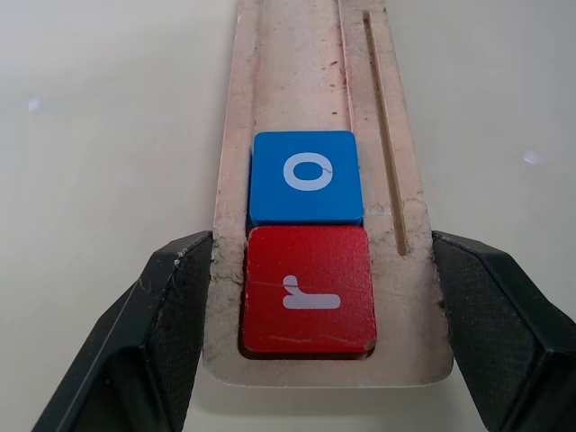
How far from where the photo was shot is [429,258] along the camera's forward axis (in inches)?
3.79

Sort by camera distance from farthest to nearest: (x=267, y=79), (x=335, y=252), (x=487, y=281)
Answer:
(x=267, y=79), (x=335, y=252), (x=487, y=281)

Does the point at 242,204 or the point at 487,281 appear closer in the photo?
the point at 487,281

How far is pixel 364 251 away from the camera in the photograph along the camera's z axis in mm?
93

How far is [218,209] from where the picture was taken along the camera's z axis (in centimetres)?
10.5

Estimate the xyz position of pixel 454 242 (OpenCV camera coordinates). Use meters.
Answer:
(0.041, 0.006, 0.087)

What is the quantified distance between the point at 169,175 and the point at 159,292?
0.182ft

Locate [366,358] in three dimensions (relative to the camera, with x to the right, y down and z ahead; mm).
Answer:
(19, 35, 87)

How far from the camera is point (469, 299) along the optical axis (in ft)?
0.256

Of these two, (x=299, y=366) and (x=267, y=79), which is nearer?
(x=299, y=366)

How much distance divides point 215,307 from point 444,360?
0.195 ft

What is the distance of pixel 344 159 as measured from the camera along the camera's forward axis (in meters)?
0.106

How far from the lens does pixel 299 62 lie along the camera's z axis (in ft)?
0.455

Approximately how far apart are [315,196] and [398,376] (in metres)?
0.051

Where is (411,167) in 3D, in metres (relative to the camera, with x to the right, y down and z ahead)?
(0.038, -0.015, 0.110)

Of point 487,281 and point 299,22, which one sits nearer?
point 487,281

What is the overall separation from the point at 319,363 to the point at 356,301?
18 millimetres

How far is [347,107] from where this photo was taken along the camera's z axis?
12.5cm

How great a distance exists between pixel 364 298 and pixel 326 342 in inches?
0.57

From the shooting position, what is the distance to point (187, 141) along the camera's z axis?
12.0 centimetres

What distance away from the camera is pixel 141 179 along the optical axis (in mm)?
115

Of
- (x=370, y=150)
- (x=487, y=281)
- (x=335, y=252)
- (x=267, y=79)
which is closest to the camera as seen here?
(x=487, y=281)
